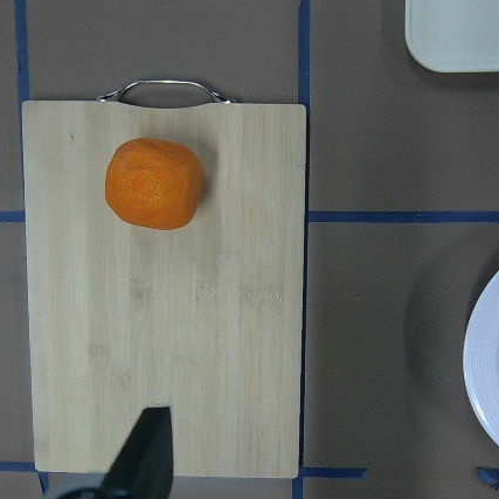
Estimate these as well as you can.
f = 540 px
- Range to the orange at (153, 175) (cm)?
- Roughly 40.5 cm.
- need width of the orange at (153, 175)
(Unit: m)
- Roughly 0.074 m.
